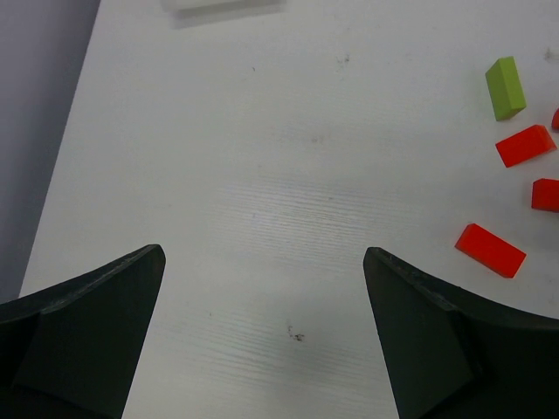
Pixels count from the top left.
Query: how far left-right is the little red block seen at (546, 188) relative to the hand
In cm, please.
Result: Probably 23.9 cm to the right.
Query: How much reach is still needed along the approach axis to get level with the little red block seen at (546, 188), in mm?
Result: 123 mm.
